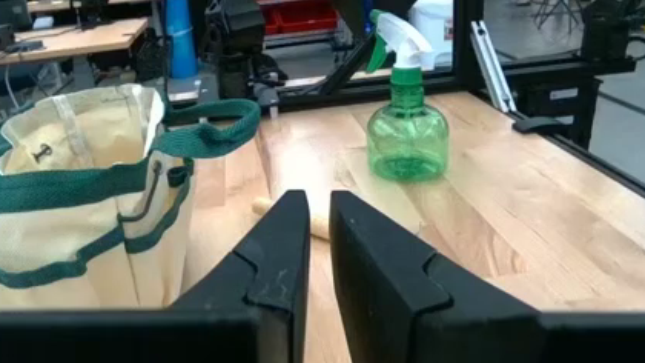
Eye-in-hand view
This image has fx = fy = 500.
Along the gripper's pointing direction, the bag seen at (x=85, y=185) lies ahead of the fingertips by 13.5 cm.
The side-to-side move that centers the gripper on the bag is 10.9 cm left.
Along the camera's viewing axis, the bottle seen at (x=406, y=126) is 50.1 cm out.
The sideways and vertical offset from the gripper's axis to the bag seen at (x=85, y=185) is 10.9 cm left and 5.9 cm down.
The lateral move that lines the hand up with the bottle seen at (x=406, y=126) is 11.9 cm right.
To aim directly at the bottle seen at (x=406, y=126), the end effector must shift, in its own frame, down.
